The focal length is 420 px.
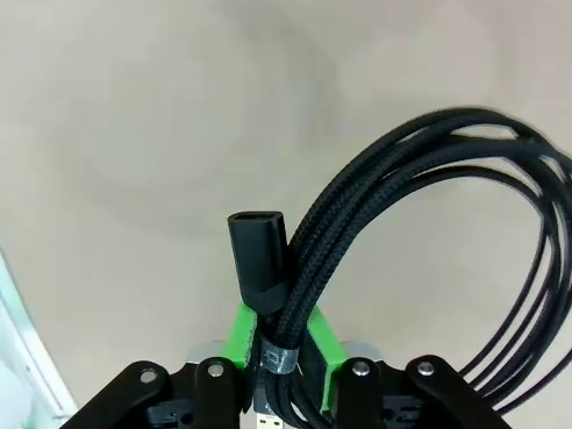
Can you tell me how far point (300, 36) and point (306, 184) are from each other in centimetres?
8.9

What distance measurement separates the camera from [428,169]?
133mm

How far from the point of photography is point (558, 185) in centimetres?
13.8

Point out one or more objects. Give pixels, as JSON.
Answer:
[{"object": "cable", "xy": [434, 247]}]

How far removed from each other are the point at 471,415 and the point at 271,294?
7.5 centimetres

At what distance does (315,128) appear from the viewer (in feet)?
0.81

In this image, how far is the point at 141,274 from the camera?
263 mm

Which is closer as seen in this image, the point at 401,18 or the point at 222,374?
the point at 222,374

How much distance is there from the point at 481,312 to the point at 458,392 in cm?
24.2

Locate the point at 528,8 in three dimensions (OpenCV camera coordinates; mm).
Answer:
(171, -142, 234)

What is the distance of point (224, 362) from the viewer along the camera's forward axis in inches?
4.43

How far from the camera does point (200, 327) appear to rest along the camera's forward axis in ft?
0.92

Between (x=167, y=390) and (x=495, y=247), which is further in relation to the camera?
(x=495, y=247)

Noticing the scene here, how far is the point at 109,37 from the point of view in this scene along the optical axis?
212mm

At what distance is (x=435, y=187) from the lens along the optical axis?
26.9 centimetres

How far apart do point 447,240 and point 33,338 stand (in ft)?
1.53

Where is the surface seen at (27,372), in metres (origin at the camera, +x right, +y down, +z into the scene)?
(-0.330, 0.204, 0.441)

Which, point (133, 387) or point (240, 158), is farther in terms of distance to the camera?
point (240, 158)
